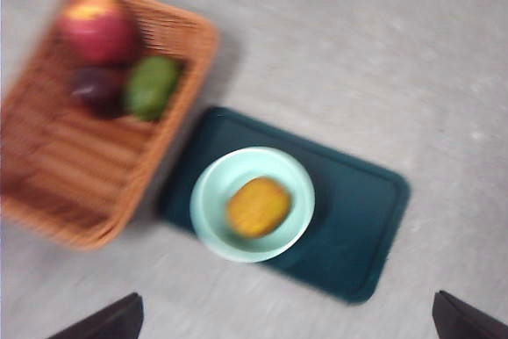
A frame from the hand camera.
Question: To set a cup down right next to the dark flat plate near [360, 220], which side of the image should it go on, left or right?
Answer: Right

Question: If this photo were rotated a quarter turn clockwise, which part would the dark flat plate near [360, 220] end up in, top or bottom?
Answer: Bottom

